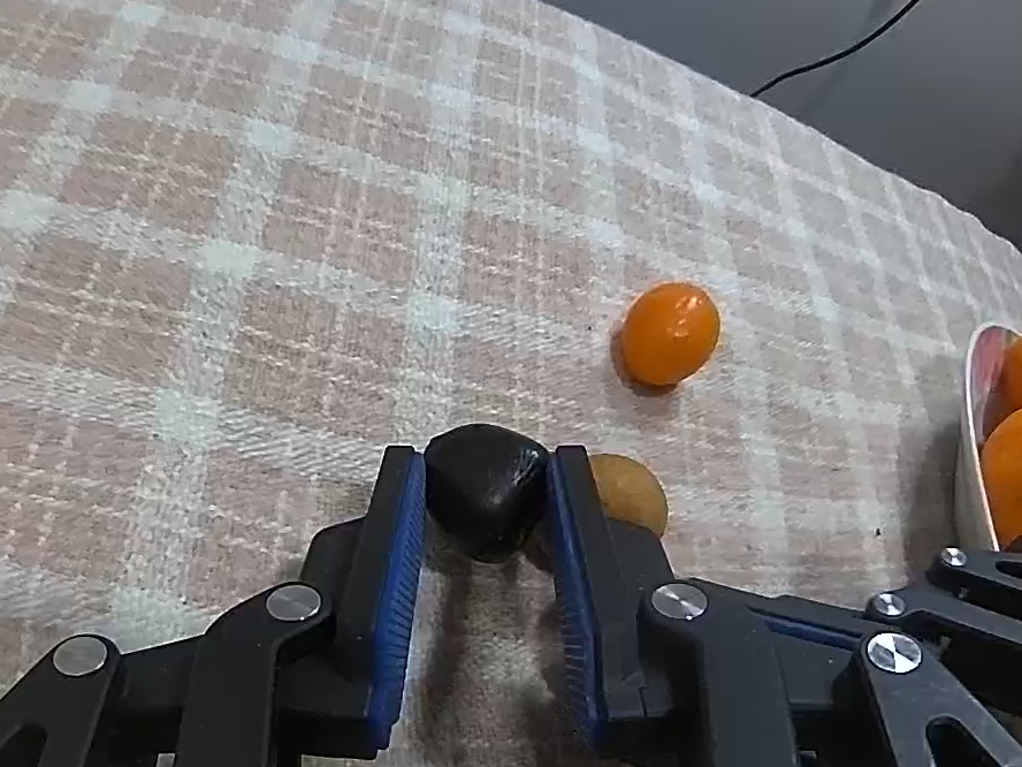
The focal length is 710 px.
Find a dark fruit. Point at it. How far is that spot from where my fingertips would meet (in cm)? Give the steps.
Where the fingertips would meet: at (485, 470), depth: about 13.1 cm
Dark fruit: at (483, 473), depth: about 12.5 cm
Ahead = object depth - fingertip depth = 12.5 - 13.1 = -0.6 cm
Right of the fingertips: about 0.0 cm
Down from the fingertips: about -0.1 cm
Straight-line distance = sqrt(ahead^2 + right^2 + down^2) = sqrt((-0.6)^2 + 0.0^2 + (-0.1)^2) = 0.6 cm
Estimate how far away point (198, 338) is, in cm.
13.4
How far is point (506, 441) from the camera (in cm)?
12.9
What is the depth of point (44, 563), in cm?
9.6
